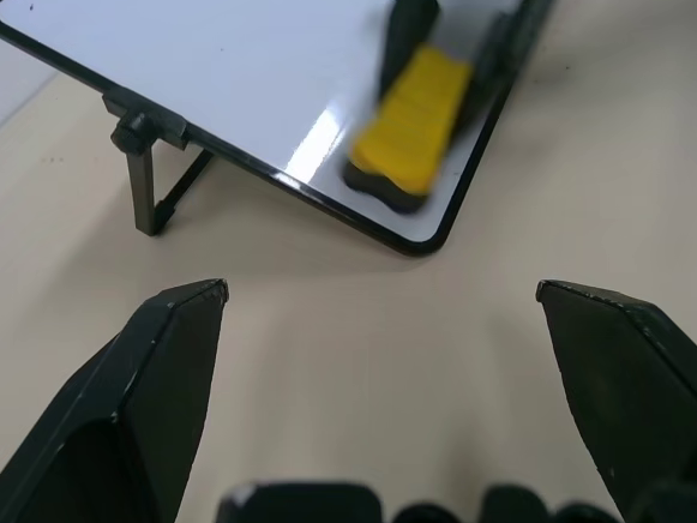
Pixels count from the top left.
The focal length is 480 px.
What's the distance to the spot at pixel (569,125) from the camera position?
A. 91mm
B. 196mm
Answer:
B
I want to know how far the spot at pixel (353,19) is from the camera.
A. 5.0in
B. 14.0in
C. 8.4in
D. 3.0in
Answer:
C
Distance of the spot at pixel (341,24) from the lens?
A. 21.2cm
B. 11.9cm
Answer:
A
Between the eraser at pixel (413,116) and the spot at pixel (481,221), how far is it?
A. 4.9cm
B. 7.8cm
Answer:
A
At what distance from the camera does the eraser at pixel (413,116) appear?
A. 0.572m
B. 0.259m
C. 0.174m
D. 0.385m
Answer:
C
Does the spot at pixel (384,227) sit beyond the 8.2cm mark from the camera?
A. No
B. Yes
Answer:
B
